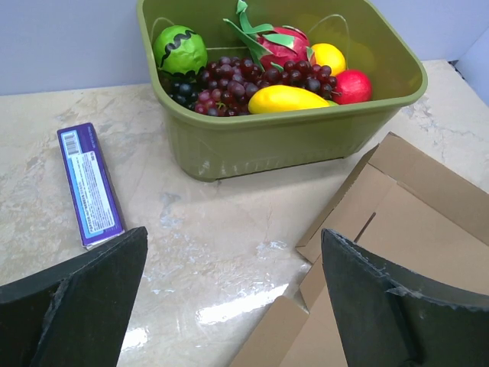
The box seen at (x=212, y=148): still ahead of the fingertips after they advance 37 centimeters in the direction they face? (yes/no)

No

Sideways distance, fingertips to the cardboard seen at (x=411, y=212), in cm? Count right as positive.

+25.3

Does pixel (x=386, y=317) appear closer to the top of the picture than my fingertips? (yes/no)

No

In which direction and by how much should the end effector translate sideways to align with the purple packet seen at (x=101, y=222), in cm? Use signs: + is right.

-17.5

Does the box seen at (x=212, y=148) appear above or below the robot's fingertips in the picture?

Above

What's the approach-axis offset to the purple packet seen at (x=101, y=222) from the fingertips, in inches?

5.2

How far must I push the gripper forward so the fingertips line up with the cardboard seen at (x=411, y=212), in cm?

18.4

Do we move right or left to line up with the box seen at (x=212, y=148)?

left

